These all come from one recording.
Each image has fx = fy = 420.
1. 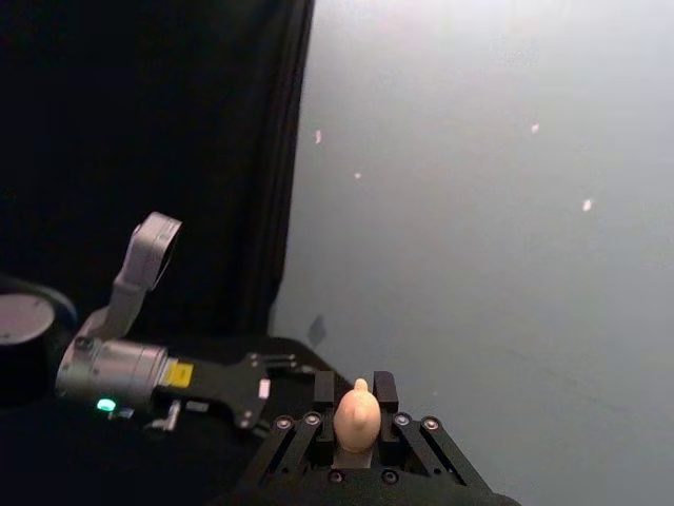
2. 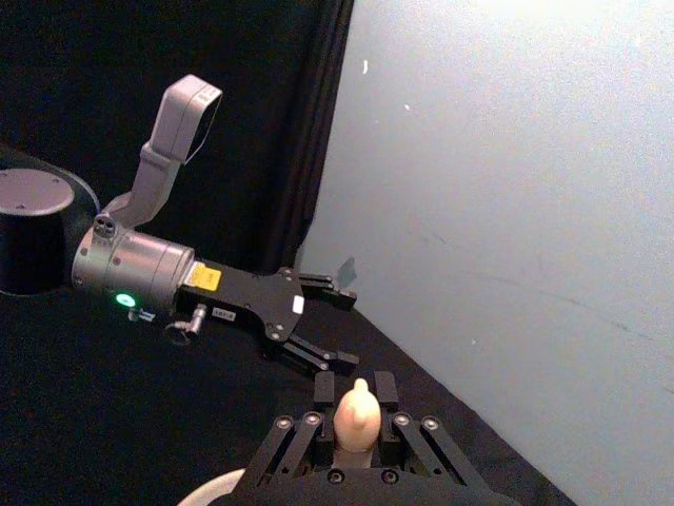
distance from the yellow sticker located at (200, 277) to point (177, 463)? 14.8 centimeters
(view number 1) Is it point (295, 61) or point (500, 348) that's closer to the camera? point (500, 348)
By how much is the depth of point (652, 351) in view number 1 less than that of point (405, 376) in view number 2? 19.0 centimeters
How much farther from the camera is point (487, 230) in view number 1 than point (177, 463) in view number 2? 20.6 centimeters
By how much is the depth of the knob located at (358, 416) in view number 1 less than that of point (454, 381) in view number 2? 41.3 centimeters
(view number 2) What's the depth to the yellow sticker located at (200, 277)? 32.7 centimeters
